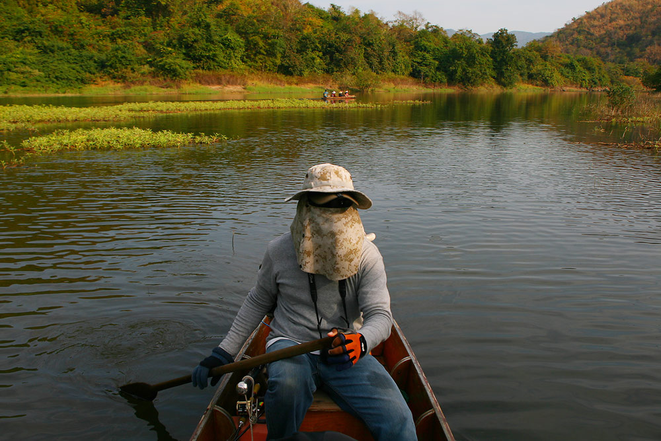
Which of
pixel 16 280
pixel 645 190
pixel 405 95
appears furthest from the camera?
pixel 405 95

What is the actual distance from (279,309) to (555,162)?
14.9 m

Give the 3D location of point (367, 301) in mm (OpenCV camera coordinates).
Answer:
(222, 491, 2801)

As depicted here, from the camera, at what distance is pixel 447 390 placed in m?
4.27

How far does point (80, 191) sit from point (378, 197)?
6.99m

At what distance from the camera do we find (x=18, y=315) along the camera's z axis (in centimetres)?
540

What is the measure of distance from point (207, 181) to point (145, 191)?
68.4 inches

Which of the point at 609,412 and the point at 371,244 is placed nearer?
the point at 371,244

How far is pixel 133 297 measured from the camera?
595 centimetres

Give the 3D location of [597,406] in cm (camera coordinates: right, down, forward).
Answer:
(233, 163, 405)

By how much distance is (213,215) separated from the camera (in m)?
9.51

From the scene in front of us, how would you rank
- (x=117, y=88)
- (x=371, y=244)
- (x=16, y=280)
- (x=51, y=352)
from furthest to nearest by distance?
1. (x=117, y=88)
2. (x=16, y=280)
3. (x=51, y=352)
4. (x=371, y=244)

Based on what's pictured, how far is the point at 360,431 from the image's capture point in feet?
9.49

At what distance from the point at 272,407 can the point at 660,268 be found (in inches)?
264

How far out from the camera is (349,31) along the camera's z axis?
77.0 metres

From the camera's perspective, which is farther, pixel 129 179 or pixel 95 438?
pixel 129 179

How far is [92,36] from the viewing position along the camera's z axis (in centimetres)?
5672

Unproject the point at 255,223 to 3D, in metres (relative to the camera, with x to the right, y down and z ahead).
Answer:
(-1.46, 0.05, 9.05)

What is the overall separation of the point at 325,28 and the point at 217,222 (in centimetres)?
7371

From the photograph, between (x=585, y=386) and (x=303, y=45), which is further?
(x=303, y=45)

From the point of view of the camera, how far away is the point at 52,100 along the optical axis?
123 feet

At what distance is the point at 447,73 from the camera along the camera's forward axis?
7975 cm

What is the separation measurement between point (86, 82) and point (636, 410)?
55.1m
